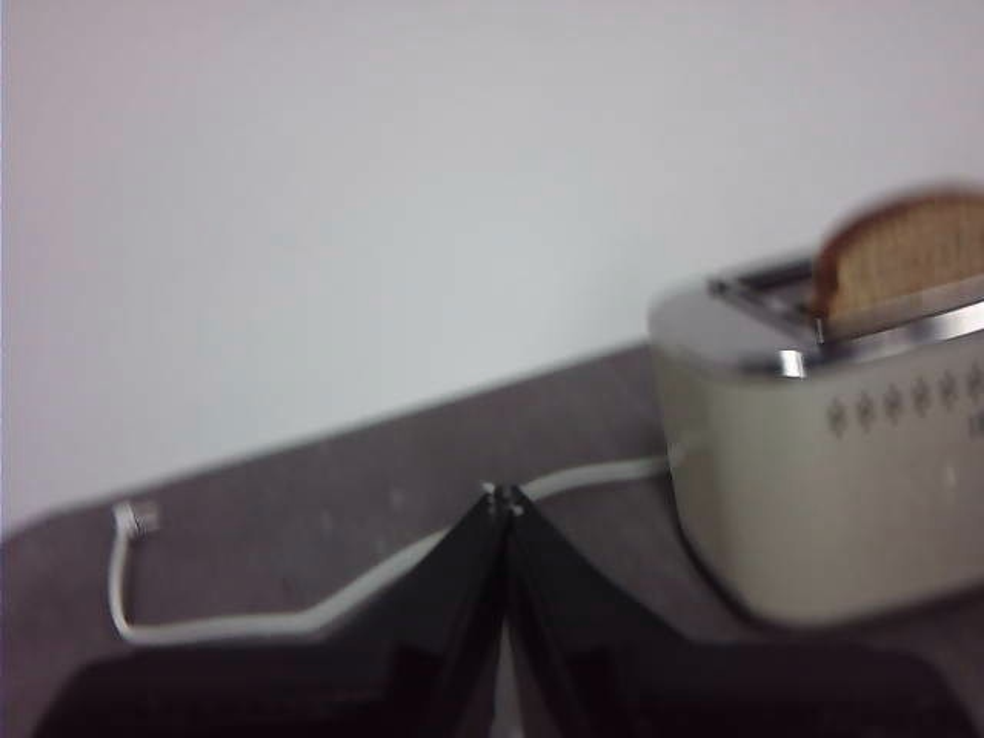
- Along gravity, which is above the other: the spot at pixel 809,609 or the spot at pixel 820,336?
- the spot at pixel 820,336
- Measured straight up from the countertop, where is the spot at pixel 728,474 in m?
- approx. 0.115 metres
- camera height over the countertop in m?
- approx. 0.327 metres
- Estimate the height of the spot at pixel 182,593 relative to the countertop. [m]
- approx. 0.000 metres
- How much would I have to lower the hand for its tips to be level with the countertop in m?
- approx. 0.252 metres
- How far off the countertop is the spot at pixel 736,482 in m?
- approx. 0.112 metres
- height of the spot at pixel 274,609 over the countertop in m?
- approx. 0.000 metres
